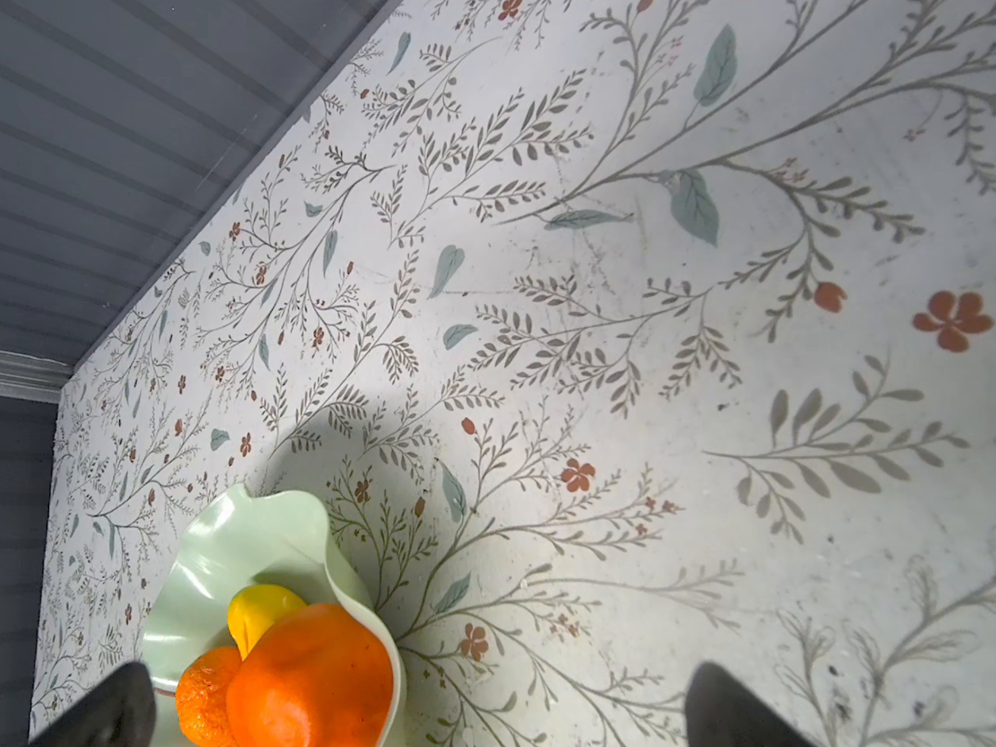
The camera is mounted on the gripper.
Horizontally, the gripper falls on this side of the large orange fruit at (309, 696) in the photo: right
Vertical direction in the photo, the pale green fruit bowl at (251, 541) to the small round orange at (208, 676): down.
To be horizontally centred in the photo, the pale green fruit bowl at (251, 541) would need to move right.
